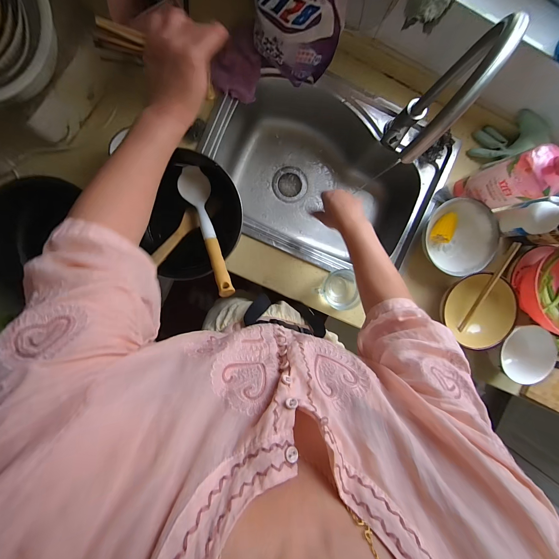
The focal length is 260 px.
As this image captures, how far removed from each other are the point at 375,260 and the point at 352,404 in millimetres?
238

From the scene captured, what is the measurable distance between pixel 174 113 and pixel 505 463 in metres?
0.501

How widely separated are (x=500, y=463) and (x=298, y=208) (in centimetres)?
71.2

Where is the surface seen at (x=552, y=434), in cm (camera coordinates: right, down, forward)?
(114.5, 65.2, 108.1)

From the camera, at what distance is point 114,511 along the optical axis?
14.7 cm

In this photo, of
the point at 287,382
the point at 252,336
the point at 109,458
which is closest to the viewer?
the point at 109,458

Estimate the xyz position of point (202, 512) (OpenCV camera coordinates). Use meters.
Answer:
(-0.048, 0.143, 0.158)

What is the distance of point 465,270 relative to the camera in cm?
59.4

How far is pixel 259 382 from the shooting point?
25.1 cm

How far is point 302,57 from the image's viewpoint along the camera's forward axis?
529 mm

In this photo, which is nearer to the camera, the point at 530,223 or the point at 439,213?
the point at 530,223

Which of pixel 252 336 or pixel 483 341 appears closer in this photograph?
pixel 252 336

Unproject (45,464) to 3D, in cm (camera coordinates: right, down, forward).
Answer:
(-12.8, 10.1, 14.1)

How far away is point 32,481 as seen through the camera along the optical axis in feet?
0.443

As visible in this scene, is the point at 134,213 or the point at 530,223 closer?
the point at 134,213

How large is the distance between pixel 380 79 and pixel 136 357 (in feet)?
2.611

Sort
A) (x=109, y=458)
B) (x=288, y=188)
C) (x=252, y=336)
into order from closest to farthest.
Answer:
1. (x=109, y=458)
2. (x=252, y=336)
3. (x=288, y=188)

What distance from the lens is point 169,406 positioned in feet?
0.664

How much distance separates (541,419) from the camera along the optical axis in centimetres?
109.5

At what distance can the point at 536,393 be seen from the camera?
0.689m

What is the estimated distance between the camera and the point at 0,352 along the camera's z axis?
0.196 m

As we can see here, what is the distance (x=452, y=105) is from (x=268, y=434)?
0.403 m

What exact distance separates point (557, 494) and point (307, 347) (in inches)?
67.62
